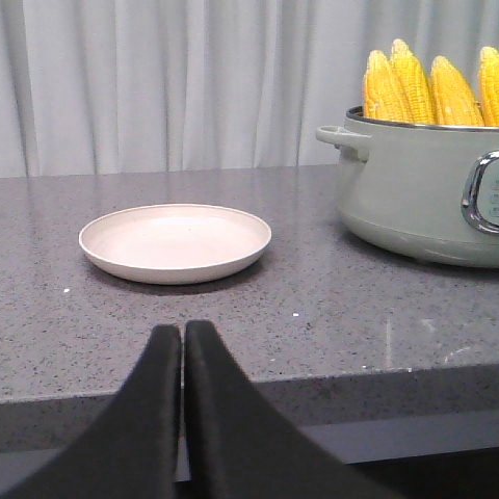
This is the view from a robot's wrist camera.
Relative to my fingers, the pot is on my right.
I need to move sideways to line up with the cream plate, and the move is 1.8 cm left.
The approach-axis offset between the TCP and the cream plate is 41.6 cm.
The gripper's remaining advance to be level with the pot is 33.2 cm.
